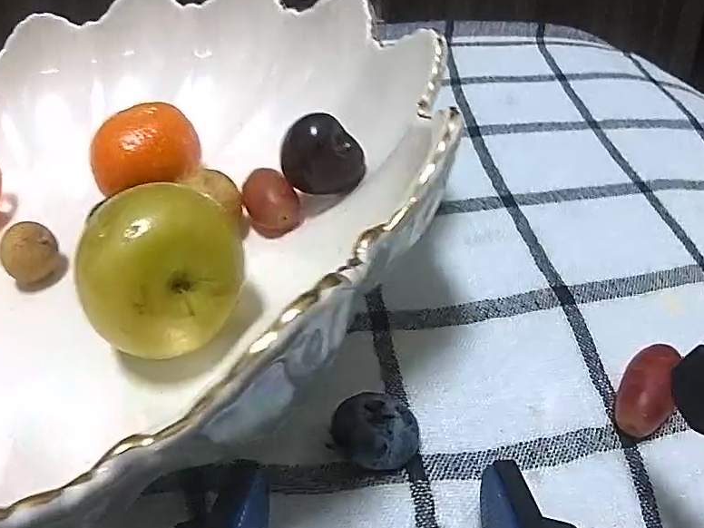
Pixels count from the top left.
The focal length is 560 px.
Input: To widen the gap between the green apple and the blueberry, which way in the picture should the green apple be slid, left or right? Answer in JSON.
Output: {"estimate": "left"}
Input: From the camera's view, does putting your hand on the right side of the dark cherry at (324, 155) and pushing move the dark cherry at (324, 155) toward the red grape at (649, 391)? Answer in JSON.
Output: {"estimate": "no"}
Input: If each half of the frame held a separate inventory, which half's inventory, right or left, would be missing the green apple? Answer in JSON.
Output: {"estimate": "right"}
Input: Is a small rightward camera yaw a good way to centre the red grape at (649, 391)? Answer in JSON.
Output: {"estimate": "yes"}
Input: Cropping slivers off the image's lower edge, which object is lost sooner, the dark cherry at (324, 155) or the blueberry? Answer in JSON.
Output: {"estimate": "the blueberry"}
